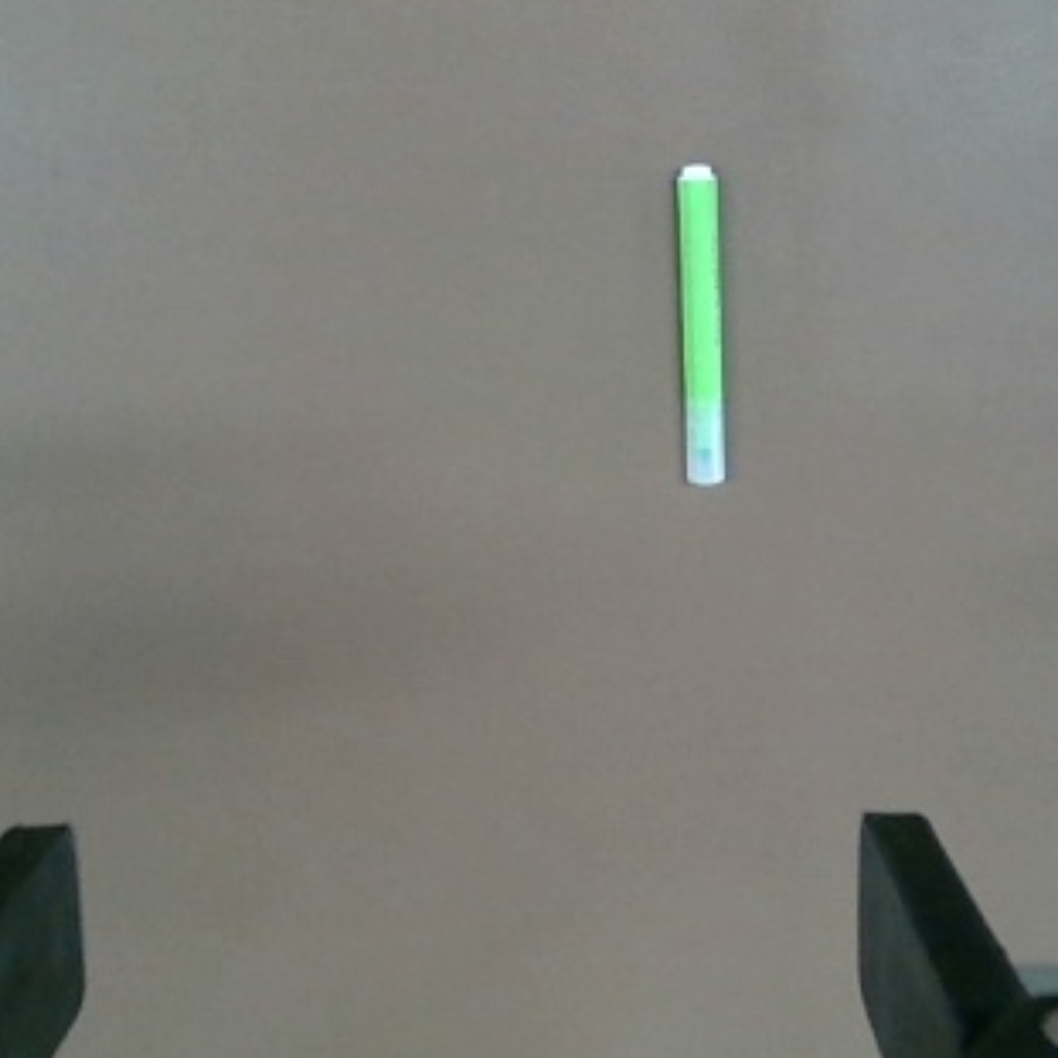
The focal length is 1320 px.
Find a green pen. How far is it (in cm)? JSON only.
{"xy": [695, 185], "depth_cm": 54.1}
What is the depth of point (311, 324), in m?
0.555
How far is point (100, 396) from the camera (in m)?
0.560
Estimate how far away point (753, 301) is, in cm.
55.2
